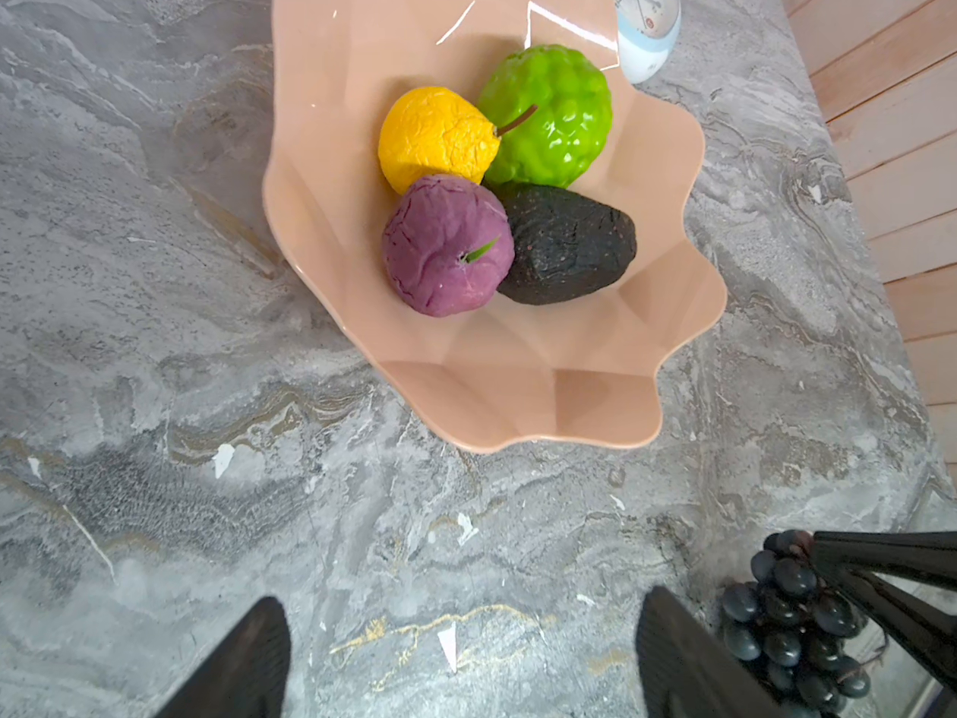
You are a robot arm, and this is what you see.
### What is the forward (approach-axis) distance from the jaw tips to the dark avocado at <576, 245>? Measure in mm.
Roughly 178 mm ahead of the tips.

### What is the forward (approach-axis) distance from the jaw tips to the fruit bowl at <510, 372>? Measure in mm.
Roughly 155 mm ahead of the tips.

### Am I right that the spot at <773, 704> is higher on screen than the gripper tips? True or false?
False.

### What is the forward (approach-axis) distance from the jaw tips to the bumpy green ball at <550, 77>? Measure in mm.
Roughly 202 mm ahead of the tips.

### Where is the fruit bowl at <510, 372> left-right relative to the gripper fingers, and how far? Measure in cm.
It comes to 2.6 cm right.

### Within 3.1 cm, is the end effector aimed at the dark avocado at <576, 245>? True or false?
false

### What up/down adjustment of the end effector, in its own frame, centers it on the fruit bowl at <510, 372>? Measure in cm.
In the end effector's frame, the vertical correction needed to align with the fruit bowl at <510, 372> is 4.4 cm down.

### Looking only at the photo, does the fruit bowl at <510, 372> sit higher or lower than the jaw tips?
The fruit bowl at <510, 372> is higher in the photo.

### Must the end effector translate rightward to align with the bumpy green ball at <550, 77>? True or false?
true

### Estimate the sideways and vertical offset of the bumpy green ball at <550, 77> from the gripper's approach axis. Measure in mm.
The gripper should go 44 mm right and 78 mm up.

